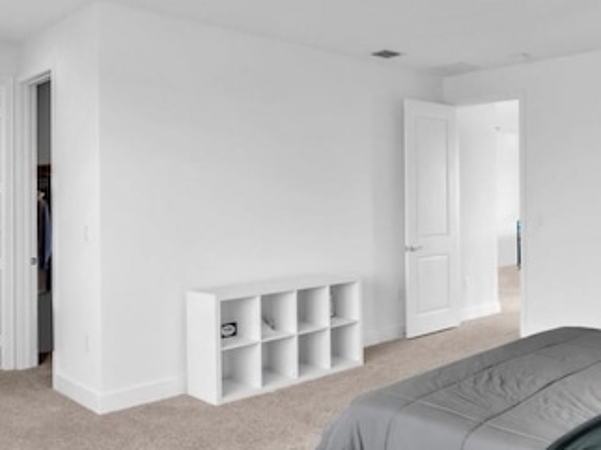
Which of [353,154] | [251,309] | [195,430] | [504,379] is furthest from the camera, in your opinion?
[353,154]

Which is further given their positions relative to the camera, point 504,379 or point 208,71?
point 208,71

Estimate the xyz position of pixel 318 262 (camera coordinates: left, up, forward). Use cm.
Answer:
(-16, -31, 540)

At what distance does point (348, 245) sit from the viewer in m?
5.64

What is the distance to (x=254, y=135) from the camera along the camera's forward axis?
4940mm

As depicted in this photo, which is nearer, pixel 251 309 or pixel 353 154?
pixel 251 309

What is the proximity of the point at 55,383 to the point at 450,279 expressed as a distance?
361 cm

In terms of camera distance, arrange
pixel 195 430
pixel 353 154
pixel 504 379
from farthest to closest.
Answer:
pixel 353 154
pixel 195 430
pixel 504 379

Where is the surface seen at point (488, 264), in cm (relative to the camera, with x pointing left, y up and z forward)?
(-212, -44, 728)

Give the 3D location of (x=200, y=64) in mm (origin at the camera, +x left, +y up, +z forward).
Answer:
(679, 1110, 4625)

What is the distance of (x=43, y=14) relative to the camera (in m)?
4.42

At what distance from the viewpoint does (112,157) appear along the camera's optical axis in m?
4.23

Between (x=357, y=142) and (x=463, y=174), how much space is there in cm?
199

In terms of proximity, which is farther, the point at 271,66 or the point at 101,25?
the point at 271,66

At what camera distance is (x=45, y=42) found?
4.80 m

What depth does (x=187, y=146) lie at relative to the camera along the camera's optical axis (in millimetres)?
4577

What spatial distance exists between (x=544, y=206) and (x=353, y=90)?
1.95 m

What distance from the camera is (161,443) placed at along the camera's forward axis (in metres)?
3.60

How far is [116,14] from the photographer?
13.8ft

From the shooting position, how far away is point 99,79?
13.7 feet

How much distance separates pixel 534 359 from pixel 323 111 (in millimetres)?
3164

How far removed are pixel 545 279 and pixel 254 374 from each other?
2.75m

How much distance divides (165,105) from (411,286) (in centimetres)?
279
